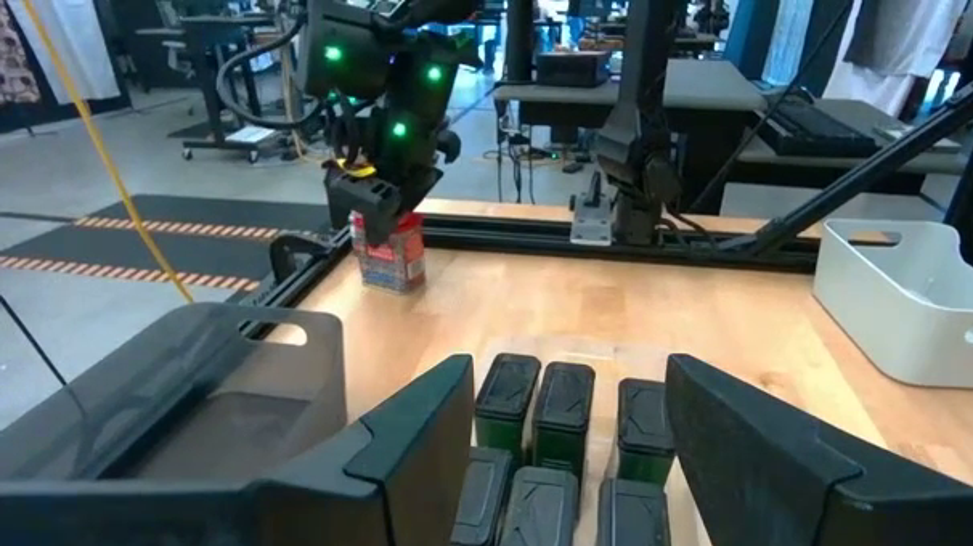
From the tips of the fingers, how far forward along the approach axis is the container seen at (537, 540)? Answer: ~0.075 m
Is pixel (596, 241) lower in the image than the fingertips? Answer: no
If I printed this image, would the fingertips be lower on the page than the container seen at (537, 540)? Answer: no
